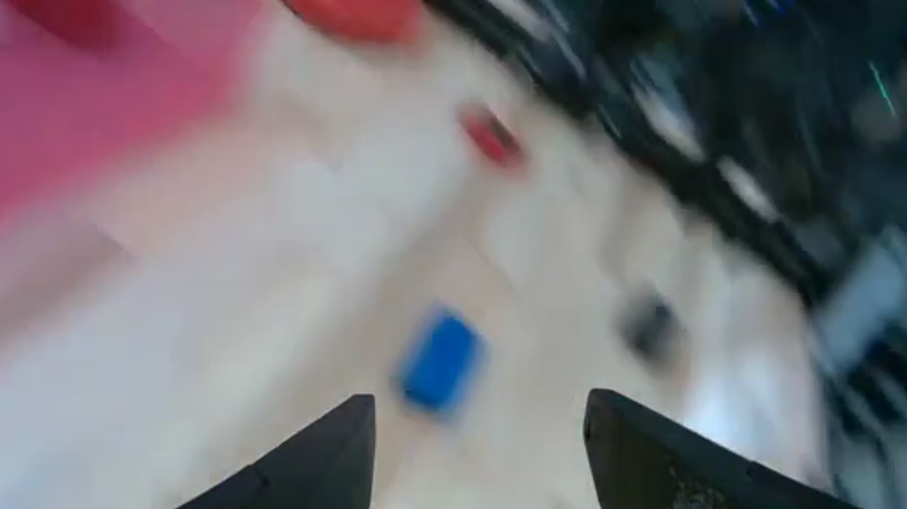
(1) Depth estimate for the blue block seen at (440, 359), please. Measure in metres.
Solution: 0.333 metres
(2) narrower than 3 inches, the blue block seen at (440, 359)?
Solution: yep
